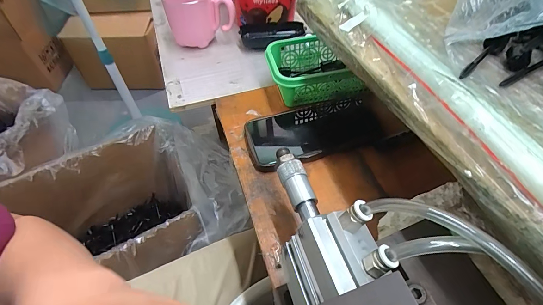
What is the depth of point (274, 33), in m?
0.489
